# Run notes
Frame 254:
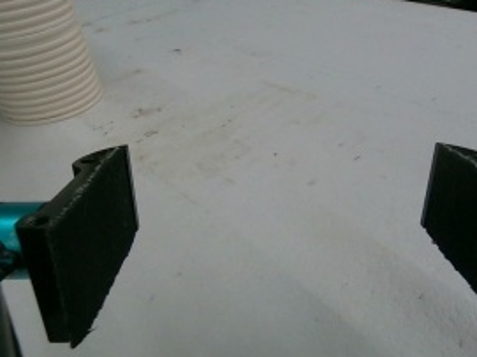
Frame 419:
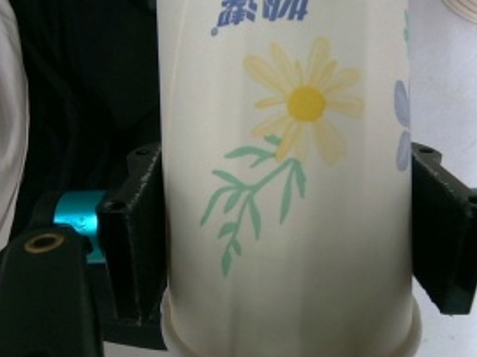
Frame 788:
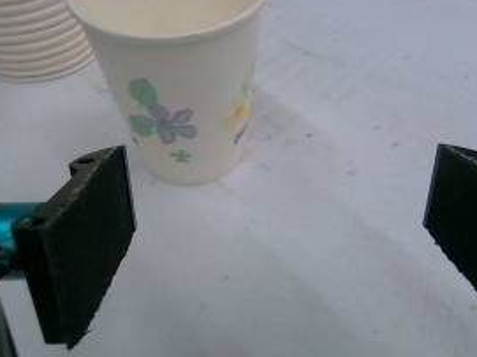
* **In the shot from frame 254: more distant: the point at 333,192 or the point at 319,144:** The point at 319,144
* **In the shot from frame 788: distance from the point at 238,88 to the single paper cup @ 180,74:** 2.6 cm
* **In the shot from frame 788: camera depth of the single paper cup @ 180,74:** 12.6 cm
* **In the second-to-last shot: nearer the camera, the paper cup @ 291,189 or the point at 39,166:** The paper cup @ 291,189
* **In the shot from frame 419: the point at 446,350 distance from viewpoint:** 19.8 cm
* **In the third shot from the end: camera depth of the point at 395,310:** 13.2 cm
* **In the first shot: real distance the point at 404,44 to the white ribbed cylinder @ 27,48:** 28.4 cm
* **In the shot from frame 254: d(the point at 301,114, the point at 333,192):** 7.7 cm
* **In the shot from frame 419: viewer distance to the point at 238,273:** 7.2 cm
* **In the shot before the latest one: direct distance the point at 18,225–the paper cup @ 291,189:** 35.6 cm
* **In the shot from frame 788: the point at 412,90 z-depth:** 22.5 cm
